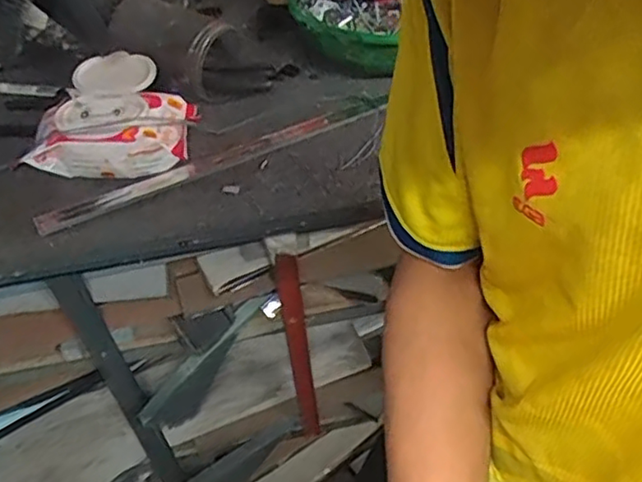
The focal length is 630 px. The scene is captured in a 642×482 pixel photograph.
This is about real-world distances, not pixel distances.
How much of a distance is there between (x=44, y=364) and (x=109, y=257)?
276 millimetres

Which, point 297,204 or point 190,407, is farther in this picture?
point 190,407

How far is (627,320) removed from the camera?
275 millimetres

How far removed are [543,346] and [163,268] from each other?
19.94 inches

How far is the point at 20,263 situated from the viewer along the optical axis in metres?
0.579

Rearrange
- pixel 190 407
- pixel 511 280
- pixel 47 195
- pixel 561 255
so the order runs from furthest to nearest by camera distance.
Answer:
pixel 190 407 > pixel 47 195 > pixel 511 280 > pixel 561 255

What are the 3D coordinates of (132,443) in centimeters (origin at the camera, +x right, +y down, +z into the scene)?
(-29.5, 31.8, 98.6)

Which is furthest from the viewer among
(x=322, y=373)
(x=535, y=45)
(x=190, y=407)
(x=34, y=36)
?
(x=322, y=373)

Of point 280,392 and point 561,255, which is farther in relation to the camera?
point 280,392

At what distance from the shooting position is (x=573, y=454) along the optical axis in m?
0.350

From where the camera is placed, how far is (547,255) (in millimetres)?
307

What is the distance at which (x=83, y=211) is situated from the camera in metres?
0.612

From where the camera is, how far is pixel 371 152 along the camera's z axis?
26.55 inches

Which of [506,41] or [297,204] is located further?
[297,204]

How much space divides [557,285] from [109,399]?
81.1 centimetres

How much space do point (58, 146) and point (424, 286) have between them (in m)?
0.410

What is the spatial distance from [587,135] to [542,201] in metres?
0.041

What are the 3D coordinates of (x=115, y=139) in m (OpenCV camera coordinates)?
(-0.204, -0.101, 0.626)

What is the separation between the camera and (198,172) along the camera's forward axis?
0.658m

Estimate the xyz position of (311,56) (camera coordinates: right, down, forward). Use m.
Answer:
(-0.011, -0.233, 0.797)

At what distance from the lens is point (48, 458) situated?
965 millimetres

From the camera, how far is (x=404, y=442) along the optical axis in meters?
0.394

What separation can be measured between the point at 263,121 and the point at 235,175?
0.096 metres
